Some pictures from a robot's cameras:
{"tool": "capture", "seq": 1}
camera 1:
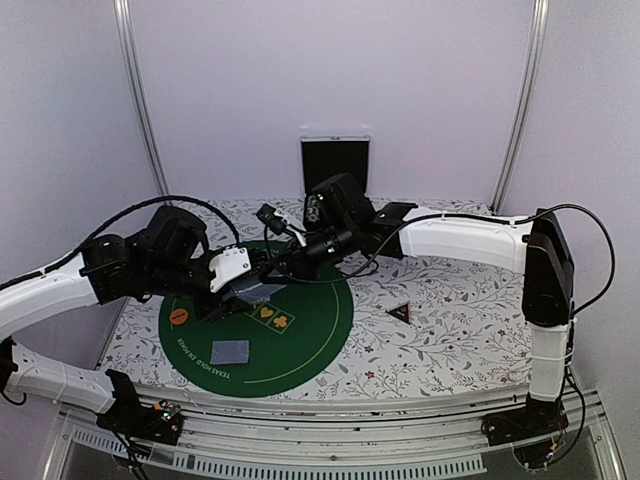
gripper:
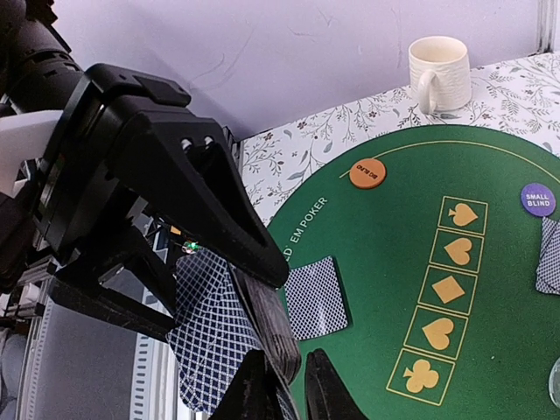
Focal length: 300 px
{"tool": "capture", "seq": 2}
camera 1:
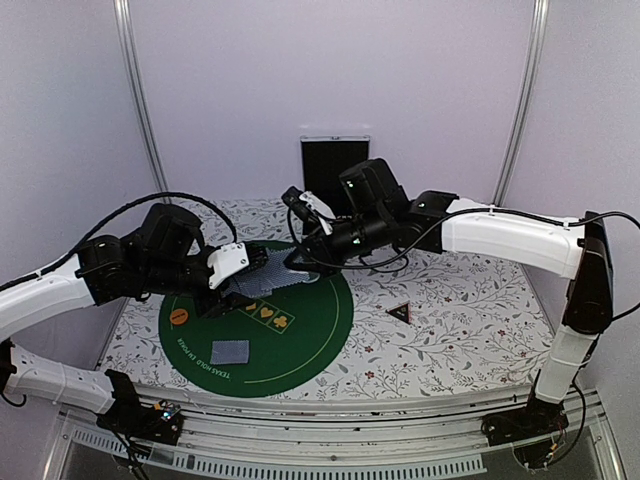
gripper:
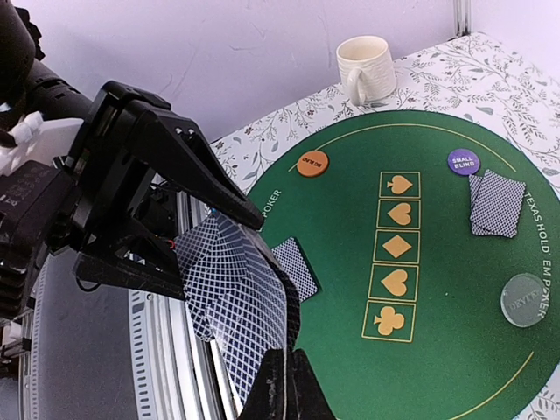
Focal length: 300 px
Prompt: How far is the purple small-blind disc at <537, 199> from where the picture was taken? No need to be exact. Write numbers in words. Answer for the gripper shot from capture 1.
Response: Twenty-six centimetres

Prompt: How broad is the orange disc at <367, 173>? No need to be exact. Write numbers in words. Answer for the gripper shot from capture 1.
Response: Five centimetres

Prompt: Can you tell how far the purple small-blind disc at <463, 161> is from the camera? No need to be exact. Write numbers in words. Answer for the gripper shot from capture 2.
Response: Thirty-six centimetres

